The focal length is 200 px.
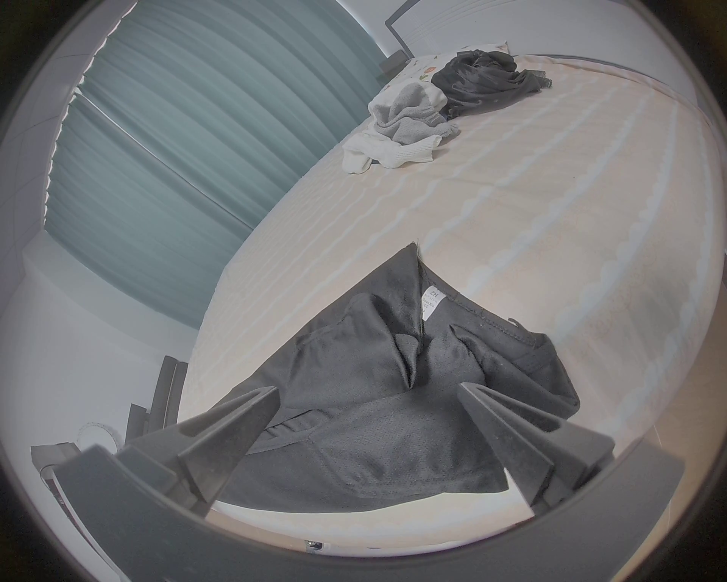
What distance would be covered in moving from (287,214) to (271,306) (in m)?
0.505

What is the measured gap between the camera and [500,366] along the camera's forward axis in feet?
0.353

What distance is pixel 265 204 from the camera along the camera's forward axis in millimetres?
1406

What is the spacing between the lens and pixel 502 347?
4.57 inches

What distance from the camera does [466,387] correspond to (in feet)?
0.282

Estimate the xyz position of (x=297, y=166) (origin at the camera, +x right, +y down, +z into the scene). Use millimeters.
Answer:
(-495, -945, 1292)

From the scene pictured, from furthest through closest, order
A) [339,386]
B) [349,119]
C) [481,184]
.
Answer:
[349,119] → [481,184] → [339,386]

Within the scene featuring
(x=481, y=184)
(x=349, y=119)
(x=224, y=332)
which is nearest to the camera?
(x=481, y=184)

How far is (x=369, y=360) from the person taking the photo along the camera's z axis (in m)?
0.169

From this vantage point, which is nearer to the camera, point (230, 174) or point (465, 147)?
point (465, 147)

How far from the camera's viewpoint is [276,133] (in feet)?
3.562

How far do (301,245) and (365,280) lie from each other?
28.4 centimetres

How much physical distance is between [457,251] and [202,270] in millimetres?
2187

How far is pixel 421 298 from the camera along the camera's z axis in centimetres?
18.4

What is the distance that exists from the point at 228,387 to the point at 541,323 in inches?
21.13

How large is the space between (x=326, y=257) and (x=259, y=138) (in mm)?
1422

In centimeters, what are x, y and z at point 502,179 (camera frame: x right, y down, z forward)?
(16.7, -13.4, 18.3)

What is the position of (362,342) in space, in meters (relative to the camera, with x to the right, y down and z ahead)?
(0.000, 0.048, 0.183)

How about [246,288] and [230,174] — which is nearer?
[246,288]

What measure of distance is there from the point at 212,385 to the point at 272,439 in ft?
1.288

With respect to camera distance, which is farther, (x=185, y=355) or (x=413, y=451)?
(x=185, y=355)

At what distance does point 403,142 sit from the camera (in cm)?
32.8

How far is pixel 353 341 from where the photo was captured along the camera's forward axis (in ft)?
0.623
